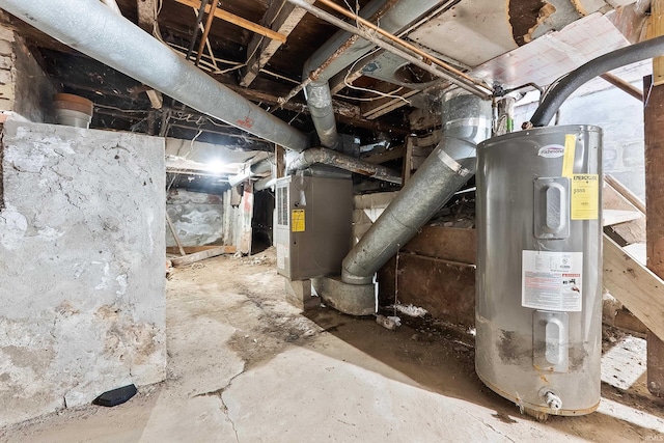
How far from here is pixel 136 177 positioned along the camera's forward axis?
5.20 ft

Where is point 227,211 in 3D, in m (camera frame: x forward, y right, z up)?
(7.28, -2.74, 0.27)

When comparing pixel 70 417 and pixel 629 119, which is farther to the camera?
pixel 629 119

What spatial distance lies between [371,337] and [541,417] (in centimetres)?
118

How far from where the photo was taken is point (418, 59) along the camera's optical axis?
1.53m

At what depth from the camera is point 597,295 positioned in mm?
1346

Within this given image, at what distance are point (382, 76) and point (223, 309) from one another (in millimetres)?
2699

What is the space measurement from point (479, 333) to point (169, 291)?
3701mm

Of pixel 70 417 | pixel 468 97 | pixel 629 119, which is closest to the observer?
pixel 70 417

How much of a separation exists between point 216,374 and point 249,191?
491 centimetres

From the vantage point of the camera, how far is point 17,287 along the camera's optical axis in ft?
4.45

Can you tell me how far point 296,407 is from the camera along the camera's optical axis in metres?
1.49

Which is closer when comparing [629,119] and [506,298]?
[506,298]

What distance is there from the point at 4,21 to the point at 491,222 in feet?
9.02

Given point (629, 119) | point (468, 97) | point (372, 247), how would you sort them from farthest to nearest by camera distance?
point (629, 119), point (372, 247), point (468, 97)

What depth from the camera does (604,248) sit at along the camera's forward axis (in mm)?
1563

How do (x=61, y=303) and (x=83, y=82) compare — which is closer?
(x=61, y=303)

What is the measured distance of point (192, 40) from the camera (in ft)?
5.13

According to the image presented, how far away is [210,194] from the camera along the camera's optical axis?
755 cm

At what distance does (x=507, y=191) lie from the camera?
1.42 metres

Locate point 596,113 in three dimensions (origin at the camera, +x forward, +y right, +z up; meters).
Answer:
(3.29, 3.13, 1.28)

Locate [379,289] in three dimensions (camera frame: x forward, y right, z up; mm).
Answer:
(3209, 546, -792)

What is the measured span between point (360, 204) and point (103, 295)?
8.29ft
